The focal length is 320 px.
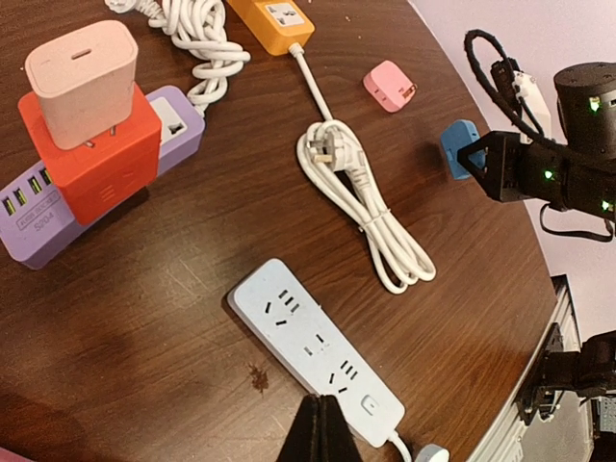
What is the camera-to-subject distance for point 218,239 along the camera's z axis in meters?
0.23

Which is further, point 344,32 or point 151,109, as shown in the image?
point 344,32

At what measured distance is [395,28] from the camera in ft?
1.40

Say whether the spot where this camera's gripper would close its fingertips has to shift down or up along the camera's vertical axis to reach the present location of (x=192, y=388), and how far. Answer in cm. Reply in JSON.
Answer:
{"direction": "down", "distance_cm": 4.8}

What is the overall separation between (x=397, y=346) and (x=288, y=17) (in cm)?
34.2

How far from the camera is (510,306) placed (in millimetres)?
402

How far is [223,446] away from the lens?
0.635 ft

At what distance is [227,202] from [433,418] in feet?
0.96

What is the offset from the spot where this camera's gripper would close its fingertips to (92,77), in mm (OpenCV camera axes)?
(-80, -110, -8)

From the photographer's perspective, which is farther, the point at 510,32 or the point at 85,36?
the point at 510,32

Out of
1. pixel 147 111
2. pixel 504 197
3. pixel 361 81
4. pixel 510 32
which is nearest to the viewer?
pixel 147 111

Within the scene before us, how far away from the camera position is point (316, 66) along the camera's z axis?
0.32 m

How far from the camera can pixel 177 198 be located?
0.723 ft

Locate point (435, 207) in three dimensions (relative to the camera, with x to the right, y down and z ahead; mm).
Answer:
(138, -38, 357)

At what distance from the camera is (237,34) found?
0.28 m

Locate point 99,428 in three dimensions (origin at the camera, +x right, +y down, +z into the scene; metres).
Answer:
(-0.143, 0.125, 0.156)

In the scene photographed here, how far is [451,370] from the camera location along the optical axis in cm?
31.6

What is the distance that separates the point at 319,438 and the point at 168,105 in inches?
8.66

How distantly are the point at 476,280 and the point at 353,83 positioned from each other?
281 millimetres

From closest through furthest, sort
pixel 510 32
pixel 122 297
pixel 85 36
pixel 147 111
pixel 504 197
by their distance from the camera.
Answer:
pixel 85 36 < pixel 147 111 < pixel 122 297 < pixel 504 197 < pixel 510 32

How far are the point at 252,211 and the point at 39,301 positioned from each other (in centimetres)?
17.2

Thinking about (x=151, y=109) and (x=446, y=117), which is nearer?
(x=151, y=109)

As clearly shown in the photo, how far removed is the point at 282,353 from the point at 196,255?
3.57 inches

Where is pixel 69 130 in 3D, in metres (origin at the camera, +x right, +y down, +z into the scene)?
(-0.101, -0.045, 0.101)

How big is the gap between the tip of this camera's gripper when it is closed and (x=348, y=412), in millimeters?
146

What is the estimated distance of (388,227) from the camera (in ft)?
0.92

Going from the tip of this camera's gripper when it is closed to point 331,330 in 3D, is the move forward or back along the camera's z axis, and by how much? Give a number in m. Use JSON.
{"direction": "forward", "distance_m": 0.133}
